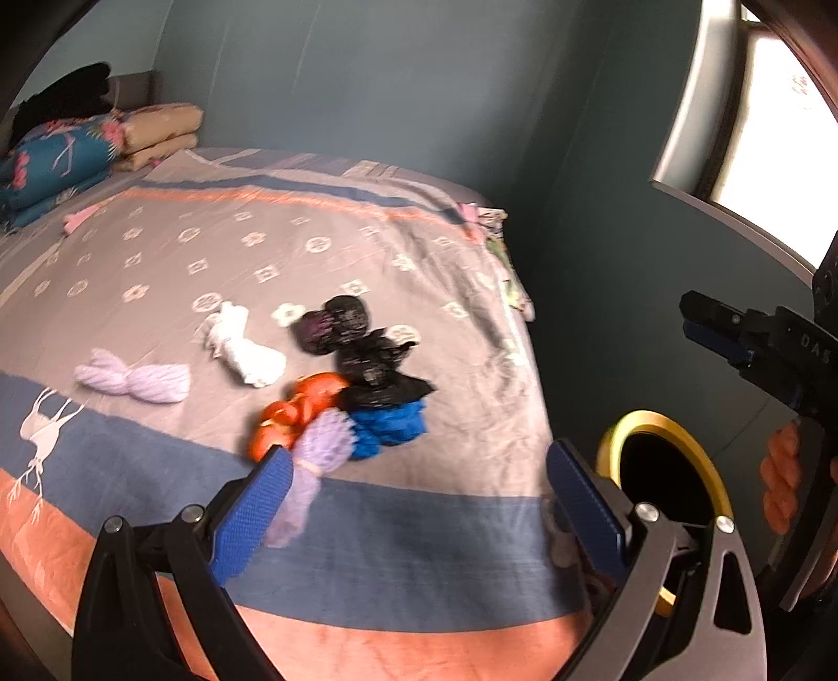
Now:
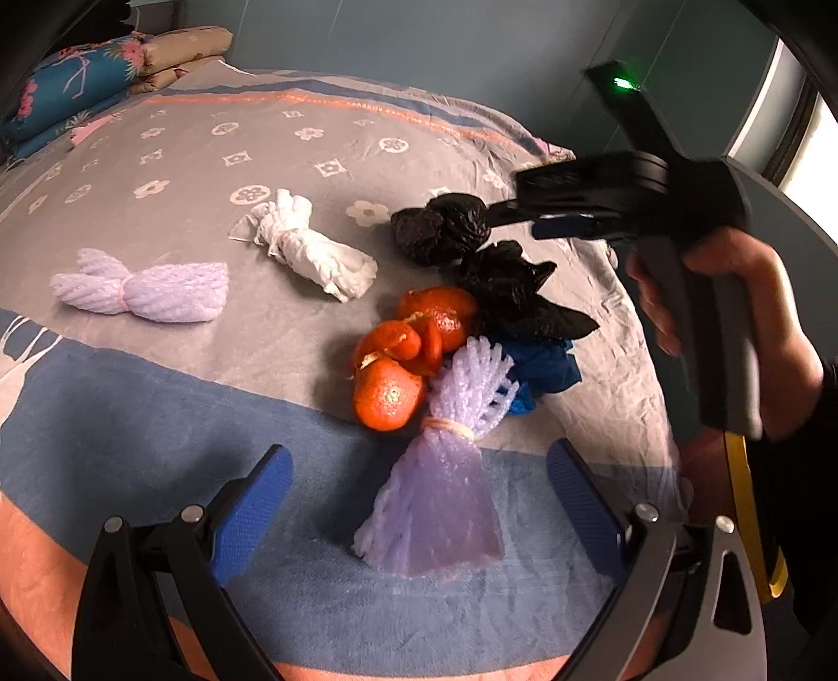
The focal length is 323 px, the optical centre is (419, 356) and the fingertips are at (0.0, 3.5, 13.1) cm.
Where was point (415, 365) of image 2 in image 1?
[294, 428]
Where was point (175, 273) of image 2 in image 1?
[157, 371]
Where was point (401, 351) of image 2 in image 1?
[284, 420]
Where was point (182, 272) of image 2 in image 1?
[161, 371]
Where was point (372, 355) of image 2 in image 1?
[265, 423]
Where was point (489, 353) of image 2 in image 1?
[334, 418]
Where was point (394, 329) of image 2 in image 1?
[276, 407]
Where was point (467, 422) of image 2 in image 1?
[313, 461]
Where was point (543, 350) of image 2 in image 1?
[388, 412]
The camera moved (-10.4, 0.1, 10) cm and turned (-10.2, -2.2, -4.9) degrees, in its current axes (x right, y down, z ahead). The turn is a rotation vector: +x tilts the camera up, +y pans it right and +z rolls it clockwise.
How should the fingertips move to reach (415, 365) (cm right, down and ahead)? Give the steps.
In image 1: (294, 428)
Lens distortion: too large to triangulate
Depth ≈ 18.3 cm
Right of the camera = (x − centre x) × depth / focal length = (415 − 419) × 18.3 / 323 = -0.2 cm
Down from the camera = (y − centre y) × depth / focal length = (365 − 356) × 18.3 / 323 = 0.5 cm
From the fingertips = (right, down, depth) − fingertips = (-0.2, 0.5, 18.3) − (0.0, 3.5, 13.1) = (-0.2, -3.0, 5.2) cm
Between the fingers? no
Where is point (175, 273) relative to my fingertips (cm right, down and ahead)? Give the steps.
In image 1: (157, 371)
Lens distortion: too large to triangulate
Depth ≈ 16.1 cm
Right of the camera ≈ -15.9 cm
Down from the camera ≈ -5.4 cm
From the fingertips = (right, down, depth) − fingertips = (-15.9, -5.4, 16.1) − (0.0, 3.5, 13.1) = (-15.9, -8.9, 3.0) cm
Between the fingers? no
